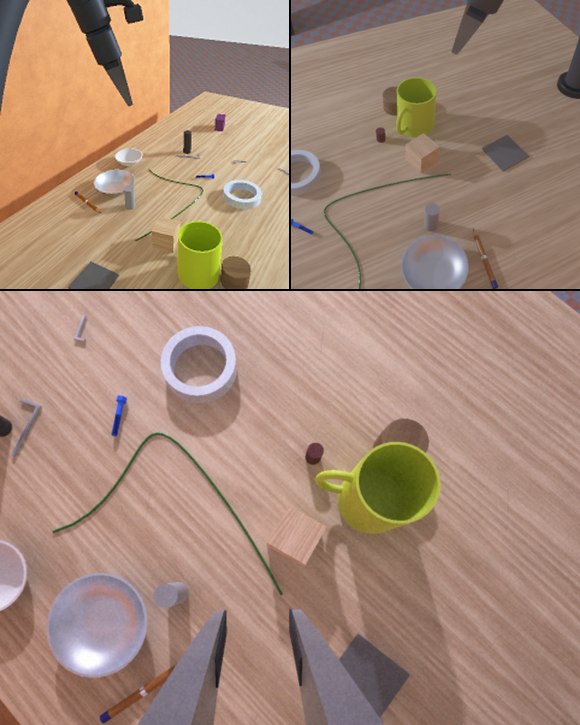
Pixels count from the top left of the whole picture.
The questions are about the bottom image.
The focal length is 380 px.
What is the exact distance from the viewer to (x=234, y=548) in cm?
49.2

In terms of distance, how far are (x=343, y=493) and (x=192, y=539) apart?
20.0 centimetres

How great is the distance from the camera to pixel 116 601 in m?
0.468

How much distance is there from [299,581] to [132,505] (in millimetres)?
240

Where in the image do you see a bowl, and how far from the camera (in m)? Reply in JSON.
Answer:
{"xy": [96, 625], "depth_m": 0.462}

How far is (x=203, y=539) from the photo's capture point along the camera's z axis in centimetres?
49.1

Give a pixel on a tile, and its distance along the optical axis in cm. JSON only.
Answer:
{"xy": [374, 672], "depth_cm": 47.3}

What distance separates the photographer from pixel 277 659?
47.3cm

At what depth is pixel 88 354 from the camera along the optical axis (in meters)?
0.525

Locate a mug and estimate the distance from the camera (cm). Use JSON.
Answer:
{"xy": [385, 488], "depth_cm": 51.2}

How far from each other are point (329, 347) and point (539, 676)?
1.635ft

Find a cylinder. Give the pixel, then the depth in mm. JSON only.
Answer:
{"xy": [171, 594], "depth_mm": 420}

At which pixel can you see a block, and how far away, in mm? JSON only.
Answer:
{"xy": [295, 535], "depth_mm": 448}

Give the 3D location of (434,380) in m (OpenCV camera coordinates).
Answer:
(0.197, -0.175, 0.546)

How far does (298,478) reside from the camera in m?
0.512

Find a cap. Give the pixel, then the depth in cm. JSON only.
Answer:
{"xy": [314, 453], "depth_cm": 48.7}

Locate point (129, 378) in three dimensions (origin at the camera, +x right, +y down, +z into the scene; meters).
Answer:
(-0.226, -0.182, 0.522)

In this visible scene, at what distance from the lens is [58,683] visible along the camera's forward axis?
1.483 feet

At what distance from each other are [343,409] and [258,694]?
1.258 feet

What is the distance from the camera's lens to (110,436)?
507mm

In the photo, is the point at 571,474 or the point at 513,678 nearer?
the point at 513,678
